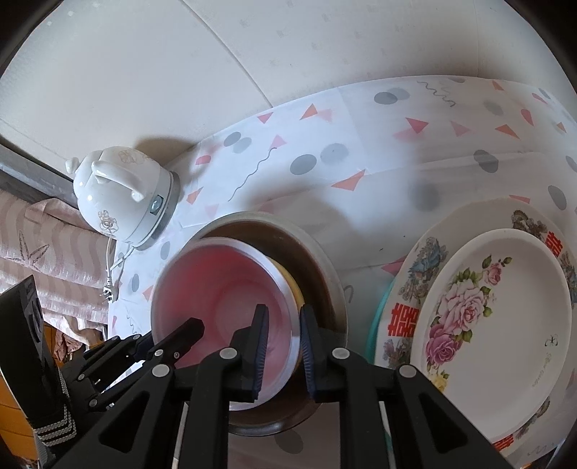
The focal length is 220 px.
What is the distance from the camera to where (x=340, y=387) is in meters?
0.064

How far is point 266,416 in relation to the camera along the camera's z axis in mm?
117

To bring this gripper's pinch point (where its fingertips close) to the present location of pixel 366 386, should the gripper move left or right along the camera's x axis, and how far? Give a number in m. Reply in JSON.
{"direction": "right", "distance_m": 0.026}

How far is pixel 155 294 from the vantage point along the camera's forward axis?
138mm

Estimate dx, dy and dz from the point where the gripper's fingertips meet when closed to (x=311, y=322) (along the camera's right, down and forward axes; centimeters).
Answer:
(1.1, -0.4, -3.3)

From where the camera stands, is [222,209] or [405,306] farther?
[222,209]

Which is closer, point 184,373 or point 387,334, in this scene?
point 184,373

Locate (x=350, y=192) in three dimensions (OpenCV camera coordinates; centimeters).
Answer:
(6.1, -5.4, 19.2)

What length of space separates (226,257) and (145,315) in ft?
0.763

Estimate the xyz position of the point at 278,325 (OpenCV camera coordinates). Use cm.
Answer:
(-0.4, 5.3, 15.3)

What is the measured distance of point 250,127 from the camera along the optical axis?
0.969ft

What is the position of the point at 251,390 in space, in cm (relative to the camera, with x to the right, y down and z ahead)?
(-1.1, 4.6, 6.3)

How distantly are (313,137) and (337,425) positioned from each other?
0.290 metres

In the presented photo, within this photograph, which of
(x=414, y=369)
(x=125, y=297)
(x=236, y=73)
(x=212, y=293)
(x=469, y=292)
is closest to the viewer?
(x=414, y=369)

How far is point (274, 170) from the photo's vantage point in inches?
9.54

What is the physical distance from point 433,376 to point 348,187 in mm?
173

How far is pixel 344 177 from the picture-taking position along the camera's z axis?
0.653 ft

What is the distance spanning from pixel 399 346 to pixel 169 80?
0.399m

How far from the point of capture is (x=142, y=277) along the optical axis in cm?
30.7

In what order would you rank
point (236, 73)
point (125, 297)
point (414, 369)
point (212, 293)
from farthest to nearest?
point (125, 297), point (236, 73), point (212, 293), point (414, 369)

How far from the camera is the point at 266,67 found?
8.93 inches

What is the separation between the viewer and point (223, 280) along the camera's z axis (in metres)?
0.165

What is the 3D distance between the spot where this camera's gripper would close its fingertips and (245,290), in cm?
4.9

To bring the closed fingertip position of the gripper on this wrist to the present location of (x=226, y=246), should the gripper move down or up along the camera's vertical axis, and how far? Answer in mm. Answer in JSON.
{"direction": "up", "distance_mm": 40}

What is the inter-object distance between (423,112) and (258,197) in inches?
8.77

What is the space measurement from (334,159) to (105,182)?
0.967 ft

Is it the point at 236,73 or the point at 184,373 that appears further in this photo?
the point at 236,73
